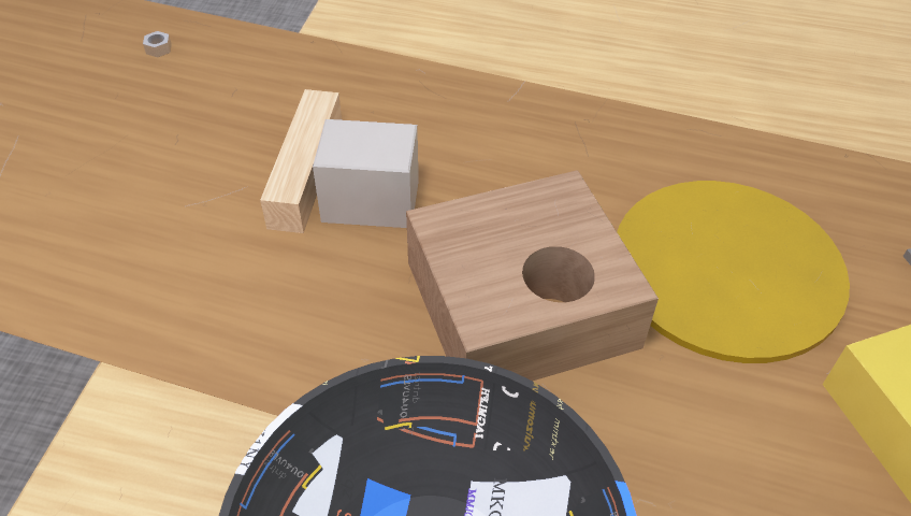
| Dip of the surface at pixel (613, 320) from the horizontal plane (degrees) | 90 |
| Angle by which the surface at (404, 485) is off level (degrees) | 38 |
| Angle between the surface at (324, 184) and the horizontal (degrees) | 90 |
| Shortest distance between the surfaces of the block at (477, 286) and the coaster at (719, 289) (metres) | 0.005 |
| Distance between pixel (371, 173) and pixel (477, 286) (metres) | 0.074 |
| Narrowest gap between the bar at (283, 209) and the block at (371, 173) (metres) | 0.004 |
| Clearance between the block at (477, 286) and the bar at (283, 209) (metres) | 0.050 |
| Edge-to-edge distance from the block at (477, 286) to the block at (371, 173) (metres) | 0.018 |
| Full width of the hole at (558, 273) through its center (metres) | 0.028 |
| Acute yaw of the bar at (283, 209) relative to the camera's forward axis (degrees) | 7 |
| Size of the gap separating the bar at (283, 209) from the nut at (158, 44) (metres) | 0.096 |
